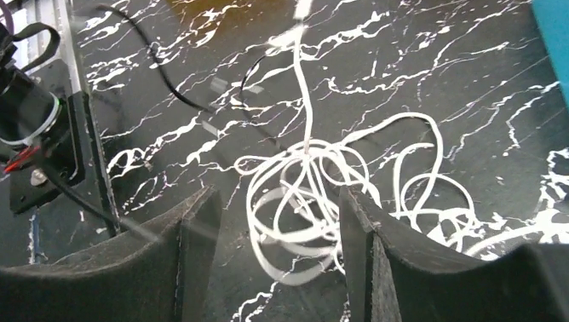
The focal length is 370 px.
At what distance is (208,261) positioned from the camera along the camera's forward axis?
12.3 cm

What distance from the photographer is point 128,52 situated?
0.41 metres

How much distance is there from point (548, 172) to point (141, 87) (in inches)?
13.82

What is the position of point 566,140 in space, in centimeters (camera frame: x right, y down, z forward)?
(17.4, -1.2, 22.0)

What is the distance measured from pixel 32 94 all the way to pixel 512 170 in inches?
15.79

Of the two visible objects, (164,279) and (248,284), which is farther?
(248,284)

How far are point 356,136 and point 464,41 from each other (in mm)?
118

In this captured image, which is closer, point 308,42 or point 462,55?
point 462,55

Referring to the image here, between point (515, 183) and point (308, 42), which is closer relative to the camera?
point (515, 183)

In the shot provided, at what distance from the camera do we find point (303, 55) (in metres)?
0.33

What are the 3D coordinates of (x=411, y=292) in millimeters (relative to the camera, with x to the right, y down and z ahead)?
(19, 20, 55)

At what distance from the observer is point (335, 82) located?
0.30 meters

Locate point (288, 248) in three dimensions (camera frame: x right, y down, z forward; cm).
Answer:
(0.3, 5.6, 24.1)

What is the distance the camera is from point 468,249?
0.21 meters

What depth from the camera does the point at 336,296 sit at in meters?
0.22

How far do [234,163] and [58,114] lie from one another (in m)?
0.21

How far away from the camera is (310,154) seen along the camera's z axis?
27.2 centimetres

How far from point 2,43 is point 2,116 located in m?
0.06

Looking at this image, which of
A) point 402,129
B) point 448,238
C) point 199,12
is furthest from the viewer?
point 199,12

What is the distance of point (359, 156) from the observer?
0.847 ft

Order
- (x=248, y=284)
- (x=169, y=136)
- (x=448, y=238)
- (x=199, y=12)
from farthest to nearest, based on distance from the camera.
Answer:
(x=199, y=12) → (x=169, y=136) → (x=248, y=284) → (x=448, y=238)

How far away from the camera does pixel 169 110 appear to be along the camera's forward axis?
344 mm

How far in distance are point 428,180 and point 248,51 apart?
20.9 cm
